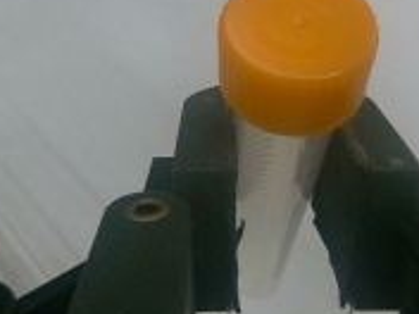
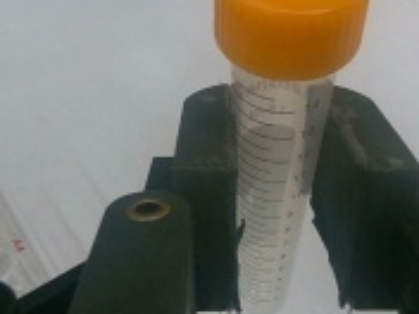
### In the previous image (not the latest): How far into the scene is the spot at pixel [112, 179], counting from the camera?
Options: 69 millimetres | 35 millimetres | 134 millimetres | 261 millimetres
261 millimetres

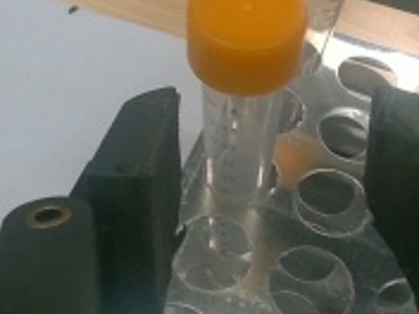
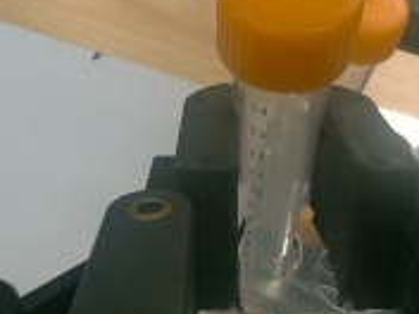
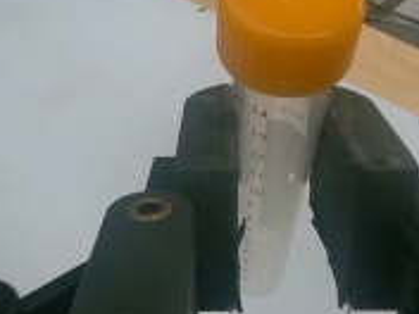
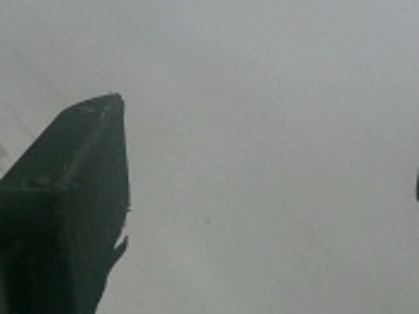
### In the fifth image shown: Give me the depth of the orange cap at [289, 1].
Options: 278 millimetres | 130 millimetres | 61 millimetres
61 millimetres

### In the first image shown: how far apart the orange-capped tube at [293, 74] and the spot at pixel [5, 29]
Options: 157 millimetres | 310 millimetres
310 millimetres

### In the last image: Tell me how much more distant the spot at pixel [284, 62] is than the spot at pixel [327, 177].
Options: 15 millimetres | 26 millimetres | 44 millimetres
44 millimetres

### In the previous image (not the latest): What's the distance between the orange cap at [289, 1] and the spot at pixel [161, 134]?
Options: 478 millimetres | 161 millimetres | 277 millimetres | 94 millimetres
277 millimetres

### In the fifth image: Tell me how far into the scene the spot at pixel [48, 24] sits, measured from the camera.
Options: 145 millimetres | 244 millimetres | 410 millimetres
410 millimetres

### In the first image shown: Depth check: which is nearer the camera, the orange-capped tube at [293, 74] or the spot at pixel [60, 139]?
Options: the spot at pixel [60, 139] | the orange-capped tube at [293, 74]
the orange-capped tube at [293, 74]

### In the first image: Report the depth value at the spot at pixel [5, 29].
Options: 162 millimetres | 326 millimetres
326 millimetres

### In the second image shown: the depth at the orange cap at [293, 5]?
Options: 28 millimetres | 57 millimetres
57 millimetres

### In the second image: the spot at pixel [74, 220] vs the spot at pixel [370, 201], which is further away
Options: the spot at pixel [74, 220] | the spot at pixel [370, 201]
the spot at pixel [74, 220]

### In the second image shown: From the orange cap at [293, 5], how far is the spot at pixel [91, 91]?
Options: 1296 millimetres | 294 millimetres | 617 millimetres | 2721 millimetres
294 millimetres

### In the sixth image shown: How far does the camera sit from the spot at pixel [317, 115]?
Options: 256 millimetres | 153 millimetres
256 millimetres

